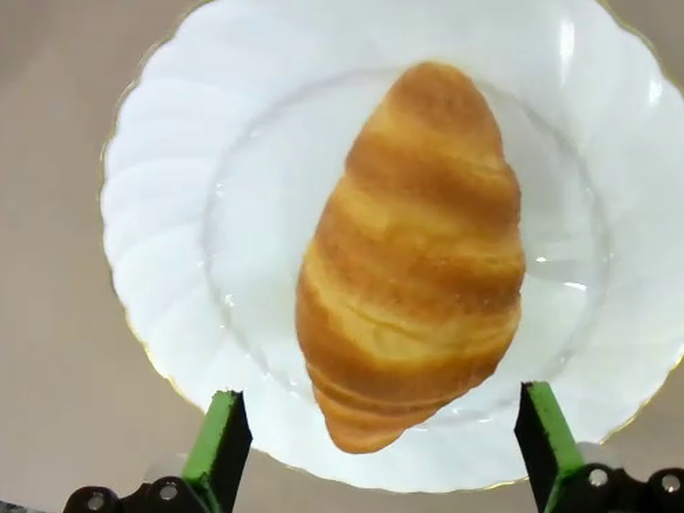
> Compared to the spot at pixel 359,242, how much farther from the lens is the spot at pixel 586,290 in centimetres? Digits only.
2.9
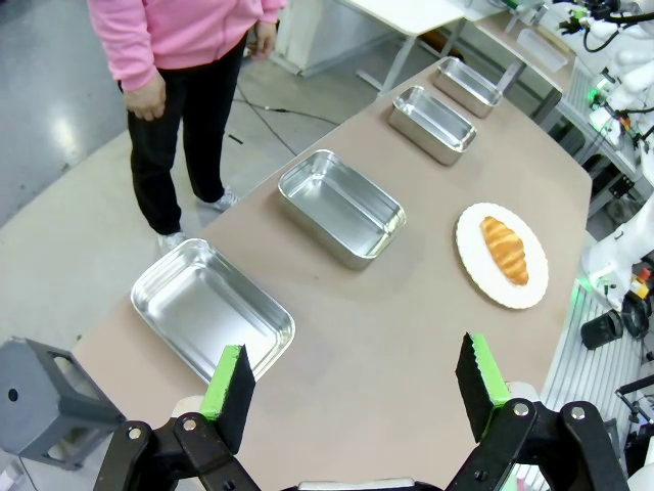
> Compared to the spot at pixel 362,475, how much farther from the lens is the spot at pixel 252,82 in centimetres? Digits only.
161.4
